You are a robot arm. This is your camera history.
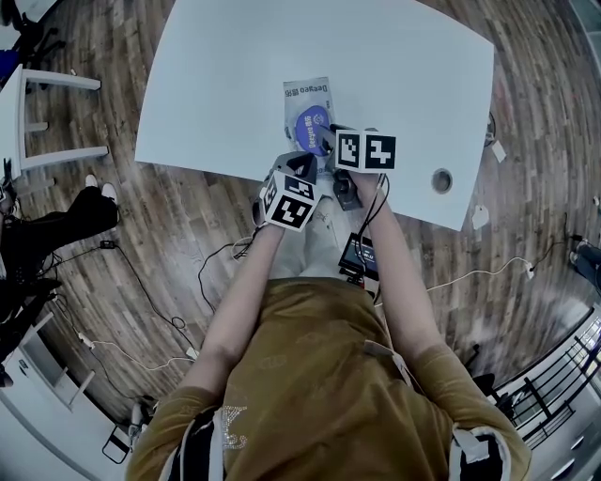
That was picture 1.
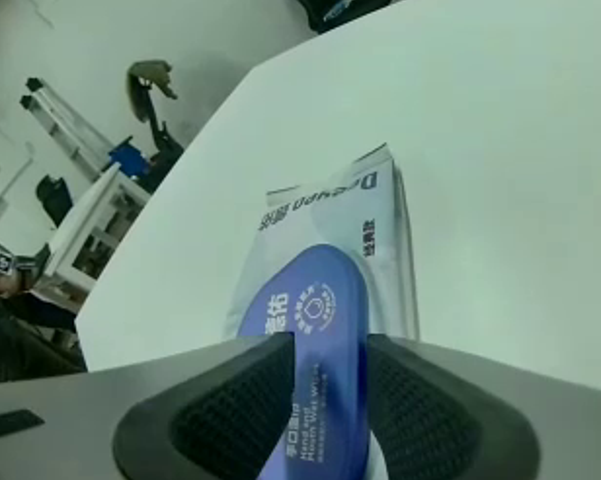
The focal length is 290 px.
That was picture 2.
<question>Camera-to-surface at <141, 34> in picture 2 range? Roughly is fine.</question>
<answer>1.9 metres</answer>
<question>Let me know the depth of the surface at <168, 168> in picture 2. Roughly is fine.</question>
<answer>2.2 metres</answer>
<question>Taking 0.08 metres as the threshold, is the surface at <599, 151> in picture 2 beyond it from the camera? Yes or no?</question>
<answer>yes</answer>
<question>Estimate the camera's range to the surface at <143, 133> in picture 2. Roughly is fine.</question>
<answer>2.7 metres</answer>
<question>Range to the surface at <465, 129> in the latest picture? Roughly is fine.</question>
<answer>0.2 metres</answer>
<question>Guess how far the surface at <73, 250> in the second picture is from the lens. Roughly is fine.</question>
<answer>1.0 metres</answer>
